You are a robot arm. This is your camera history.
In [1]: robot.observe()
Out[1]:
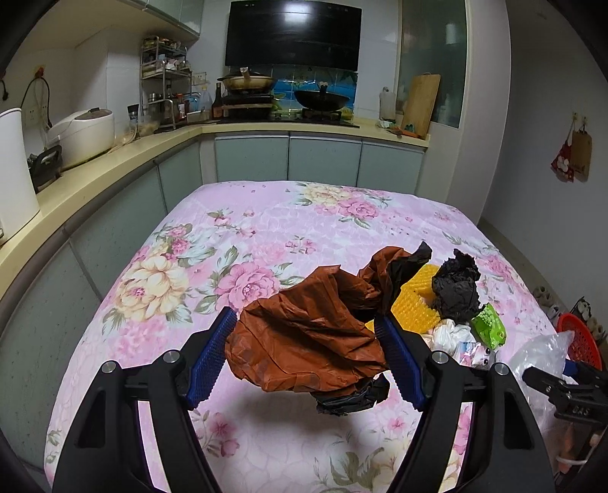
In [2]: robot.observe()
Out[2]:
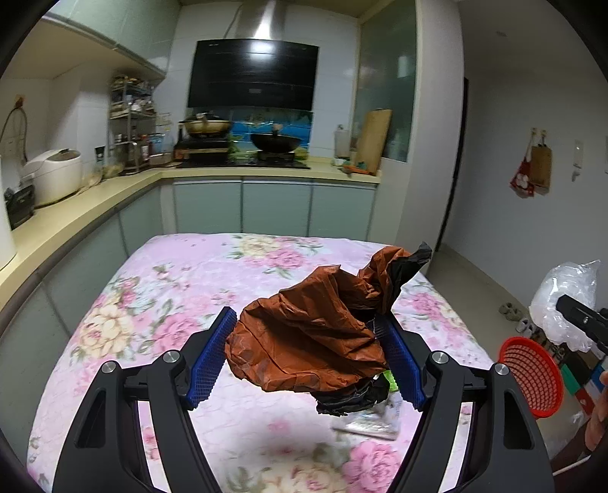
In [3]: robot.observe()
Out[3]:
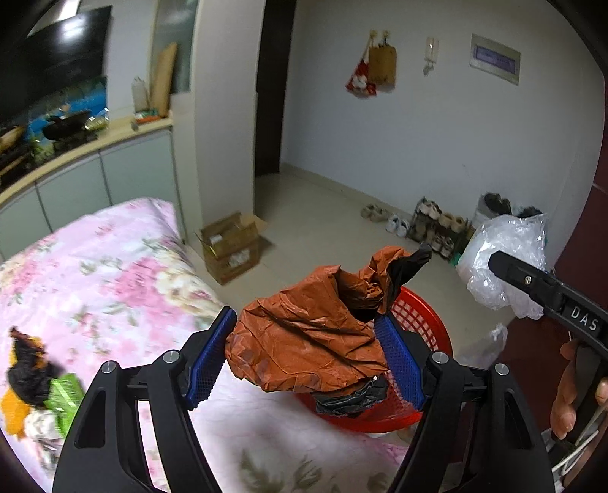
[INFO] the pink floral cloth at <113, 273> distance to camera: 0.233 meters
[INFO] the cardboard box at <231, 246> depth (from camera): 1.063 meters
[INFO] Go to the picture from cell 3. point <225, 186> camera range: 1.052 meters
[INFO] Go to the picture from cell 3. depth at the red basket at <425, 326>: 0.275 meters
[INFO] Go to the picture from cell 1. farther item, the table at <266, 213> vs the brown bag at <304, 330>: The table
